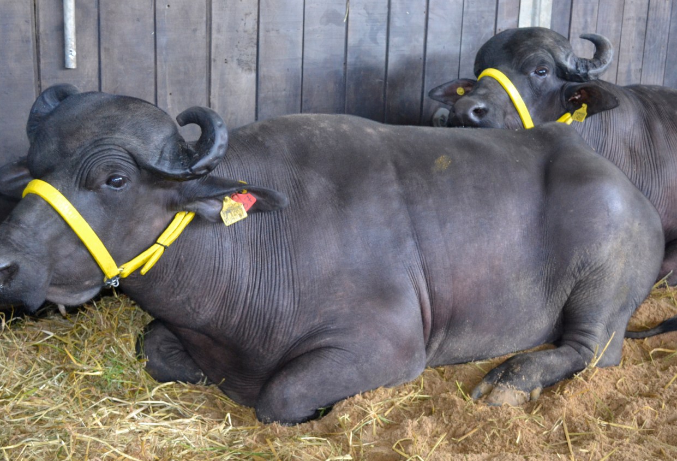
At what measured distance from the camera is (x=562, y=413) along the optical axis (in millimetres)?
3960

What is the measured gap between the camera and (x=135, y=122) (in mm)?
3648

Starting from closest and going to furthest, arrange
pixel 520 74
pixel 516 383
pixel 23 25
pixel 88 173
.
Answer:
pixel 88 173 → pixel 516 383 → pixel 23 25 → pixel 520 74

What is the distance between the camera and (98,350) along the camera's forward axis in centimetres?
454

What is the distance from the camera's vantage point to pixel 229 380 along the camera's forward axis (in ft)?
14.1

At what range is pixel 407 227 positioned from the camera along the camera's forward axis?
14.2 ft

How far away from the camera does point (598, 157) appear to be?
486 centimetres

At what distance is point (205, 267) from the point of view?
4006mm

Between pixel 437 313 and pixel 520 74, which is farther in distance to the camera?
pixel 520 74

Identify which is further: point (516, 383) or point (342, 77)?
point (342, 77)

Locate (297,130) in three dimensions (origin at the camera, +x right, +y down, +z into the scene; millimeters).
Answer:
(-214, -516, 4362)

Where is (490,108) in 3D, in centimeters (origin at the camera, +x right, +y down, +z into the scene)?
(103, -82, 571)

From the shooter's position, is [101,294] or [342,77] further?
[342,77]

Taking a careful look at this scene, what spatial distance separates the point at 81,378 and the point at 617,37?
5.68 meters

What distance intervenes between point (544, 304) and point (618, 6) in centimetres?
398

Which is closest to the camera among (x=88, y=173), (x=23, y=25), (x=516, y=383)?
(x=88, y=173)

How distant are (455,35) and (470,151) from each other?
7.79ft

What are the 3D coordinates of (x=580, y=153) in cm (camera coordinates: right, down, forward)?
(139, -44, 483)

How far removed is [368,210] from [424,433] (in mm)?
1146

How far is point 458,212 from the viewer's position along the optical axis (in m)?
4.46

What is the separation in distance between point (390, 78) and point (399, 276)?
2.64 m

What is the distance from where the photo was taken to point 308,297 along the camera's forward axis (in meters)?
4.11

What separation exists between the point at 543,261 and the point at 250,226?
64.2 inches
